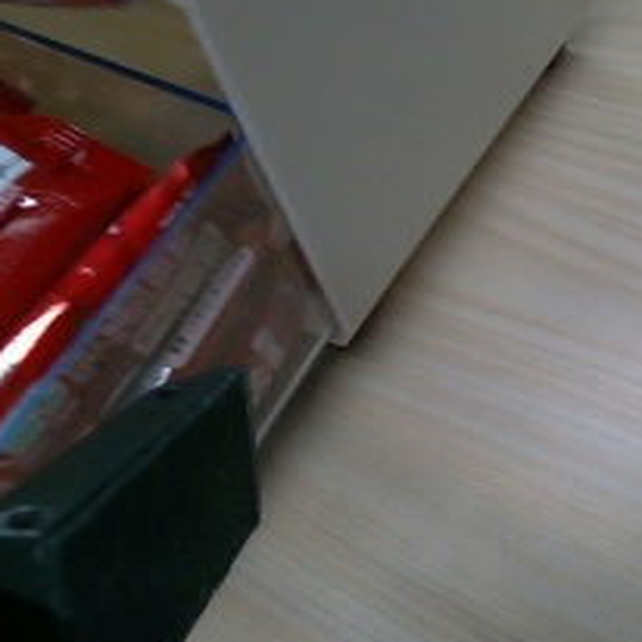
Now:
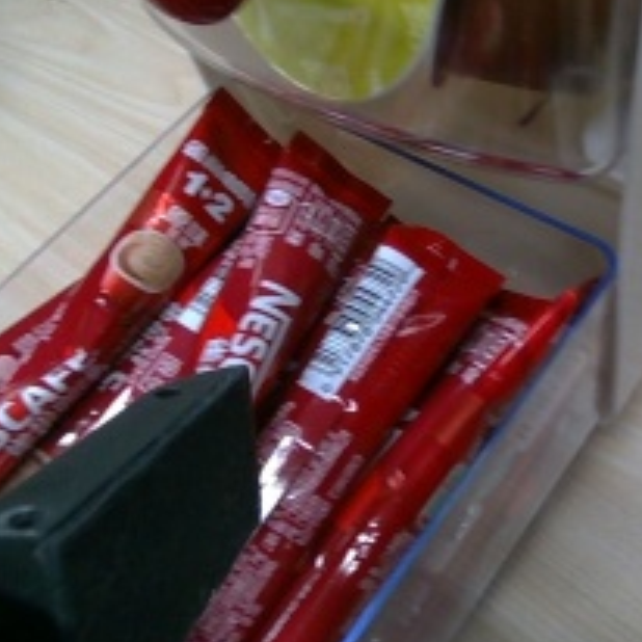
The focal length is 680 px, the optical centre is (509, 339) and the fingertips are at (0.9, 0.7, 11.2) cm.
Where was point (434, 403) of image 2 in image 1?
[27, 315]
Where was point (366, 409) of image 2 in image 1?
out of view
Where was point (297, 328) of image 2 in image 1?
out of view
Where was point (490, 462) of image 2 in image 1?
[107, 379]
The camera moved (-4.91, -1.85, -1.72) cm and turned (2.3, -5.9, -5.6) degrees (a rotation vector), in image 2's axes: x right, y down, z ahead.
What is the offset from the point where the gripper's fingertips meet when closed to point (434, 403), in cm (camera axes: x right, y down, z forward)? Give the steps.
Match in image 1: (27, 315)
Lens distortion: small
Corrected for the turn = (27, 315) rotated by (-2.3, 5.9, 5.6) degrees = (129, 302)
Parallax in x = 129 − 434 = -305 px
Pixels from centre = 129 − 509 = -380 px
Depth = (focal length × move right − pixels from centre × move ahead) / parallax = (680 × (-4.91) − (-380) × (-1.72)) / (-305) = (-3338.8 − 653.6) / (-305) = -3992.4 / (-305) = 13.1 cm
Right of the camera = (x − centre x) × depth / focal length = (434 − 509) × 13.1 / 680 = -1.4 cm
Down from the camera = (y − centre y) × depth / focal length = (403 − 339) × 13.1 / 680 = 1.2 cm
From the fingertips = (right, down, depth) − fingertips = (-1.4, 1.2, 13.1) − (0.9, 0.7, 11.2) = (-2.3, 0.5, 1.9) cm
Between the fingers? no
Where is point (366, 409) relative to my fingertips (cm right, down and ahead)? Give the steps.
Match in image 1: out of view, so can't triangulate
Depth by eye ≈ 13.2 cm
Right of the camera = (x − centre x) × depth / focal length = (366 − 509) × 13.2 / 680 = -2.8 cm
Down from the camera = (y − centre y) × depth / focal length = (409 − 339) × 13.2 / 680 = 1.4 cm
From the fingertips = (right, down, depth) − fingertips = (-2.8, 1.4, 13.2) − (0.9, 0.7, 11.2) = (-3.7, 0.7, 2.0) cm
Between the fingers? no
